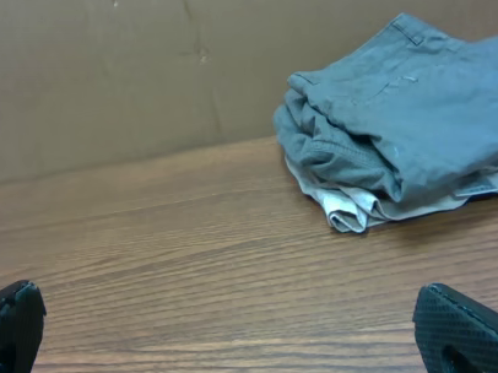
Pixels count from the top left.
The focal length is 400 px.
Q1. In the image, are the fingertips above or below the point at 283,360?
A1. In the image, the fingertips are above the point at 283,360.

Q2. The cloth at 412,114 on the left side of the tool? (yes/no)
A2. no

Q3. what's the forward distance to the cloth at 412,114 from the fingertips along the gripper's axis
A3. That'd be 11.7in.

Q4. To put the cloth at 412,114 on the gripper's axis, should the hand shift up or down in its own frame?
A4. Move the gripper down.

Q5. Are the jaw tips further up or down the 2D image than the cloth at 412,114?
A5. The jaw tips are further down in the 2D image.

